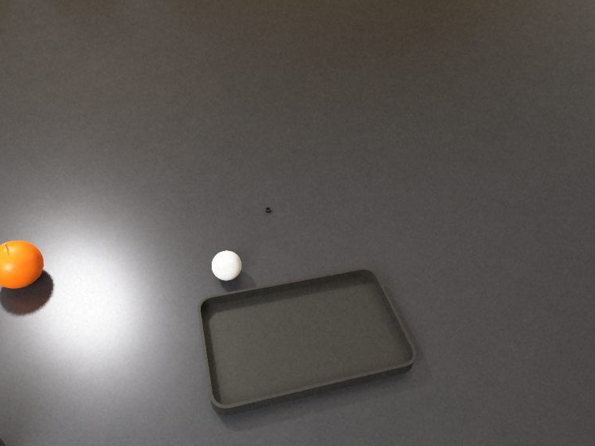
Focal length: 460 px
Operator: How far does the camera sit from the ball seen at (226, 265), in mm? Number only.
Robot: 642
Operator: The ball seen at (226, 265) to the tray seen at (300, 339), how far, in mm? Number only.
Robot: 145
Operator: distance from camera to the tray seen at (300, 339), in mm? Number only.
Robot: 602
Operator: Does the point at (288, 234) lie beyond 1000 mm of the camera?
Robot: no
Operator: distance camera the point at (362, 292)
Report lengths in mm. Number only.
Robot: 662
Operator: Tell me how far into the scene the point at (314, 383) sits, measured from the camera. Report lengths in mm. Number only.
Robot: 560
